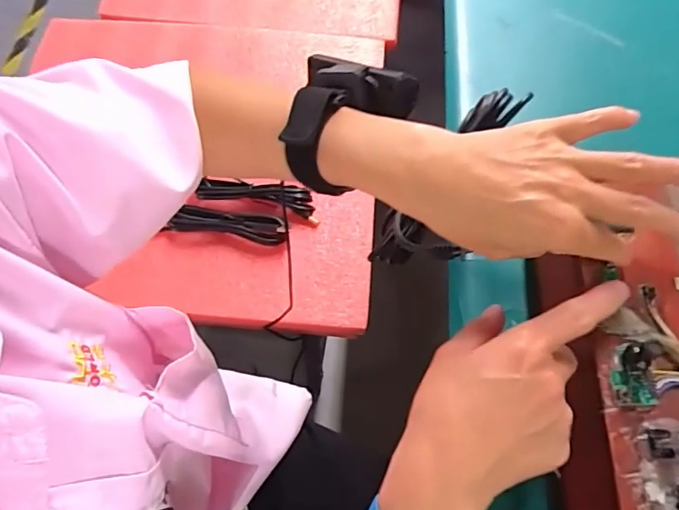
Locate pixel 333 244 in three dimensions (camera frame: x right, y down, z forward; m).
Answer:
(-0.008, -0.013, 0.618)

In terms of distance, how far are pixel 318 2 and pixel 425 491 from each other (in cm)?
83.5

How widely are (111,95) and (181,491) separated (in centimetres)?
26.9

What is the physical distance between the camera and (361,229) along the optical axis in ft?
2.05

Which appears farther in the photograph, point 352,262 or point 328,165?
point 352,262

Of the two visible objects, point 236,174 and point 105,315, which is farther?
point 236,174

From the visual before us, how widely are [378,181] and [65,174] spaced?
0.520ft

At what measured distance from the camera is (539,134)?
0.26 m

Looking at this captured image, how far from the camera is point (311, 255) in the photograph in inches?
24.03

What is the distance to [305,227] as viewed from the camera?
0.62 meters

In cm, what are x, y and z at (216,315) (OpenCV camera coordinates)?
(-13.8, 6.8, 57.4)

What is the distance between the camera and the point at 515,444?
235 mm

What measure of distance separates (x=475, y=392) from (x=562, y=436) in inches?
1.88

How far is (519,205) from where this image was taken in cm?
24.7

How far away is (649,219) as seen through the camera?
258mm

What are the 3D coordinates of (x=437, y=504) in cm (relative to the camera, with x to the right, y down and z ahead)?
(4.4, 11.1, 22.7)

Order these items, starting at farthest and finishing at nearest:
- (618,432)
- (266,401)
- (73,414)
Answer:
(266,401) > (618,432) > (73,414)

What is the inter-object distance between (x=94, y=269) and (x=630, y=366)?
305 millimetres

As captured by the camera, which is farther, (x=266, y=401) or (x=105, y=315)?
(x=266, y=401)

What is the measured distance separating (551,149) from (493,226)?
0.05m

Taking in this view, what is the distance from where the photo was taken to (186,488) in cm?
36.5

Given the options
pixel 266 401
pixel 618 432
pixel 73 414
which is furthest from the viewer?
pixel 266 401

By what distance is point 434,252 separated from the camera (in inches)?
11.83
